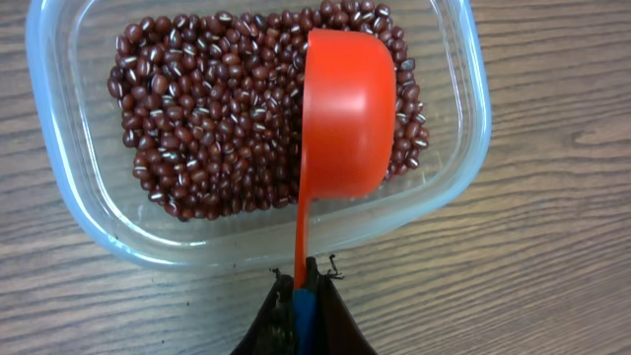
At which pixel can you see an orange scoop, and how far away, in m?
(344, 108), 0.105 m

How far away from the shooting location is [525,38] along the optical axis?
0.745 feet

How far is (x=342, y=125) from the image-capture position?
105 mm

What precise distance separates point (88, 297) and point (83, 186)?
9.6cm

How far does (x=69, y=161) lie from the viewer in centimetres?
9.7

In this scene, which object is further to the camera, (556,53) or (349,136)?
(556,53)

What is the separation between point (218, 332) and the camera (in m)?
0.175

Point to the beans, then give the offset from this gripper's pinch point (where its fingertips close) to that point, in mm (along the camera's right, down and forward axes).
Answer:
[206,128], offset (-46, -55, 44)

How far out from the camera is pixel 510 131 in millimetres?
222

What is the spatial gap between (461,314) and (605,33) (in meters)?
0.240

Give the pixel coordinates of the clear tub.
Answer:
(94, 232)

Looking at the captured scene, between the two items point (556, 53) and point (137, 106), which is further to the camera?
point (556, 53)

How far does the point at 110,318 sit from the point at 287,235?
0.326 ft

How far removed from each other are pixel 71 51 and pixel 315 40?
3.12 inches

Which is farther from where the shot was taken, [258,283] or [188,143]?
[258,283]

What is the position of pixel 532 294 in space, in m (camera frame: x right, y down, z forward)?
(0.155, 0.083, 0.224)

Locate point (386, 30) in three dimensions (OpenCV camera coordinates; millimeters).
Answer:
(36, -70, 153)

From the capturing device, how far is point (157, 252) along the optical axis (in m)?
0.103

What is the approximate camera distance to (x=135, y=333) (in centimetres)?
16.5

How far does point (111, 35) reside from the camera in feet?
0.543
